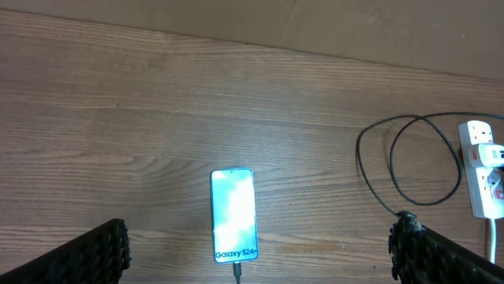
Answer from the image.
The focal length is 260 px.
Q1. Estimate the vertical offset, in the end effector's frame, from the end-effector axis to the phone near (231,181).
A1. The up/down offset of the phone near (231,181) from the tool axis, in the gripper's own frame, is 0.195 m down.

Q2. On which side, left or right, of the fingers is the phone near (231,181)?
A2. For alignment with the phone, the direction of travel is left.

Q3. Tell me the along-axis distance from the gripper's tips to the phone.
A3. The axial distance from the jaws to the phone is 0.316 m.

